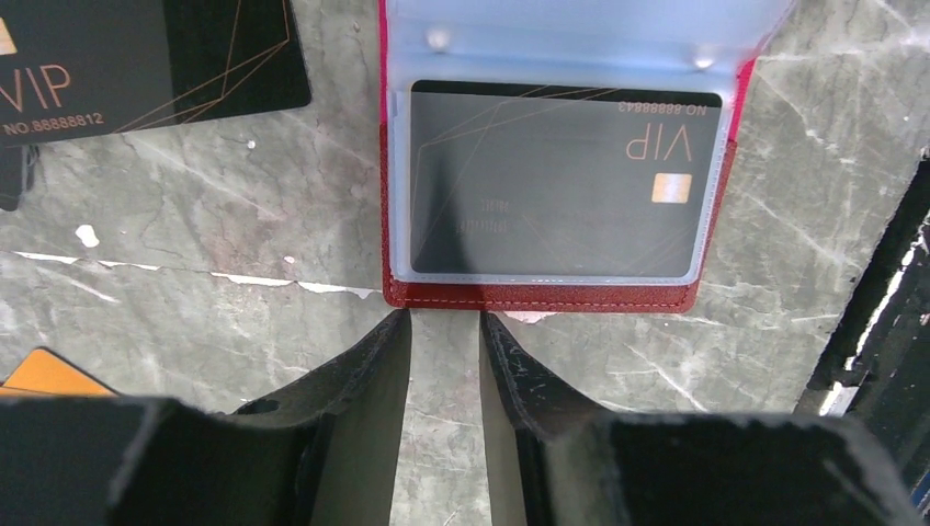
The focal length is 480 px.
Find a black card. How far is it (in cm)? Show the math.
Location: (559, 172)
Opposite edges: (410, 176), (707, 186)
Size in pixels = √((707 − 410)² + (186 − 176)²) = 297 px
Real size ≈ 8.6 cm
Depth = focal length × real size / size in pixels = 480 × 8.6 / 297 = 13.9 cm
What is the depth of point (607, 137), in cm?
13.0
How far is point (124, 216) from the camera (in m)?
0.142
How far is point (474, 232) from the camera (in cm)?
13.8
